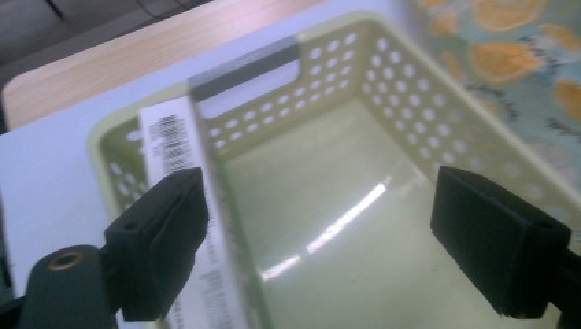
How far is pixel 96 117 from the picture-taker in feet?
0.897

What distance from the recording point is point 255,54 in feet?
0.647

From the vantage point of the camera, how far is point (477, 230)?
0.077 meters

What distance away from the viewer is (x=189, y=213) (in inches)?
3.28

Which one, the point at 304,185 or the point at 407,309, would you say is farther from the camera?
the point at 304,185

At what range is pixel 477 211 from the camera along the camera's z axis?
0.251 ft

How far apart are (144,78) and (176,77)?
32mm

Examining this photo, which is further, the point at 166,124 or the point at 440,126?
the point at 440,126

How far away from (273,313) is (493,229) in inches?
6.47

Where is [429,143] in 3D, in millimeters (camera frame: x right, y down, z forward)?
(104, -15, 220)

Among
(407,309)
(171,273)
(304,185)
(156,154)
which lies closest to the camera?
(171,273)

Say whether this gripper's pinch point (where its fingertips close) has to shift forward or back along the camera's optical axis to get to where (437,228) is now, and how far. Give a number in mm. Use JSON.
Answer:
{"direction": "back", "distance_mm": 20}

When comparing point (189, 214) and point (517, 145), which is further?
point (517, 145)

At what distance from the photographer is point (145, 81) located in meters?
0.293

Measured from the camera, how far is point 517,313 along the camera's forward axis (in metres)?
0.068

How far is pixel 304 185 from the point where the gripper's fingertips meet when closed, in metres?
0.129

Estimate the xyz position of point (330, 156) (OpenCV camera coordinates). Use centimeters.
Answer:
(3.5, -0.6, 25.1)

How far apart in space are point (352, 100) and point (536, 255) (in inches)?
8.88

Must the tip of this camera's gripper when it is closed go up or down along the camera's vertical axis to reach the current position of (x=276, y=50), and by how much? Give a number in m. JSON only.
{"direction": "up", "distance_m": 0.083}

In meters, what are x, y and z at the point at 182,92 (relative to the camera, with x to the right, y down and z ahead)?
(-0.066, -0.044, 0.184)

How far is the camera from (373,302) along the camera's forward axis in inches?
7.97

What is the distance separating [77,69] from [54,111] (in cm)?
5.7

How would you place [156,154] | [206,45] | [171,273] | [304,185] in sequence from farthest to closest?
[206,45] → [304,185] → [156,154] → [171,273]

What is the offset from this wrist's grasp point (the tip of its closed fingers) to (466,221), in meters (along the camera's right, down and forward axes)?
(0.038, 0.009, -0.032)

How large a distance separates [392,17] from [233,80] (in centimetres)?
22.5

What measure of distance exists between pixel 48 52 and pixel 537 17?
1520mm

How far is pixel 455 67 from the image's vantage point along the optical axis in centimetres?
24.9
